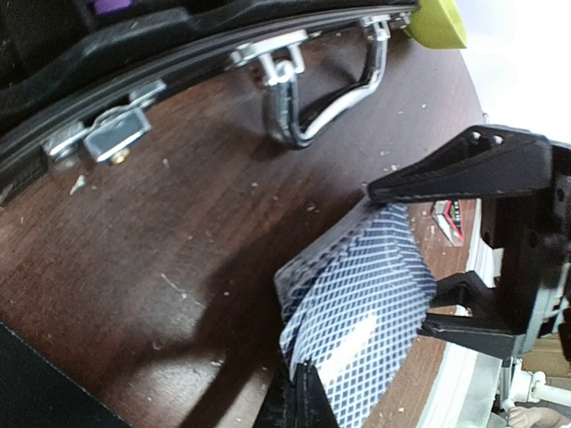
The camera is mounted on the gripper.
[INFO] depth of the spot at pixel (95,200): 7.0 cm
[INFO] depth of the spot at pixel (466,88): 41.5 cm
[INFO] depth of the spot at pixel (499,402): 71.8 cm
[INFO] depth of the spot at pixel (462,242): 25.5 cm
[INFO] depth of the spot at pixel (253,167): 10.8 cm
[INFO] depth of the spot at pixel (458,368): 27.9 cm
